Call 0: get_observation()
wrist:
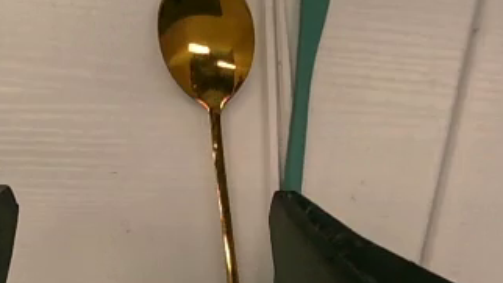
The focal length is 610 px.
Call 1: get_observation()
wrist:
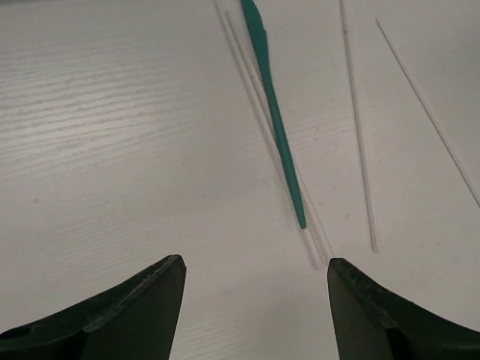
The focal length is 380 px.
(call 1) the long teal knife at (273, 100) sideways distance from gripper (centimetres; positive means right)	0.8
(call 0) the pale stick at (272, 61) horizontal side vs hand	right
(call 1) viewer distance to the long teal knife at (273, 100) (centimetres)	28.8
